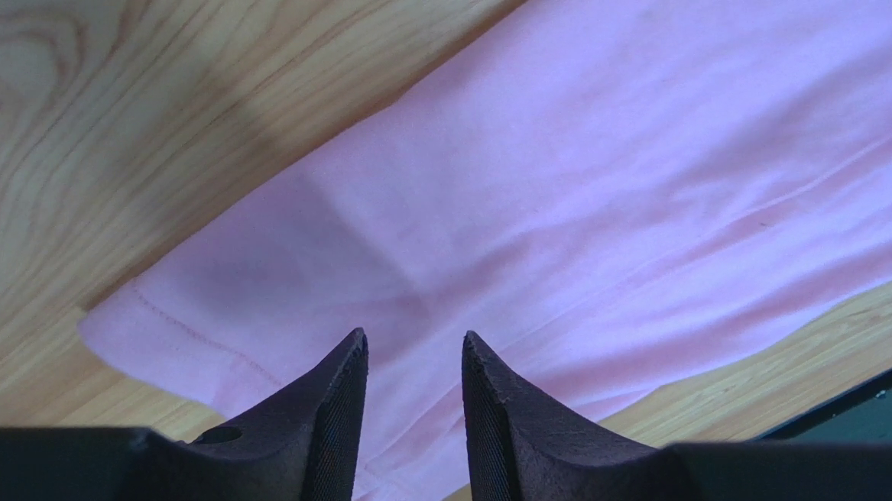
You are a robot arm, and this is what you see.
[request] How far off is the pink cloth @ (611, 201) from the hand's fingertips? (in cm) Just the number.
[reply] 8.5
